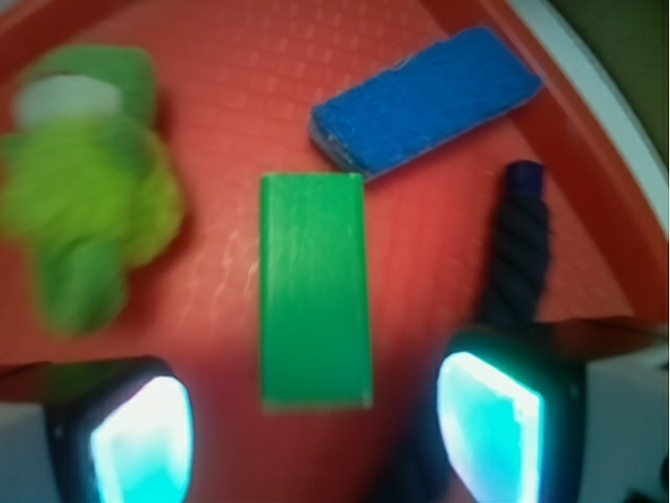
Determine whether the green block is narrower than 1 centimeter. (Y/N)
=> N
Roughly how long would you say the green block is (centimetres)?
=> I'd guess 6.2 centimeters.
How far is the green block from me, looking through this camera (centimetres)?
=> It's about 9.1 centimeters away.
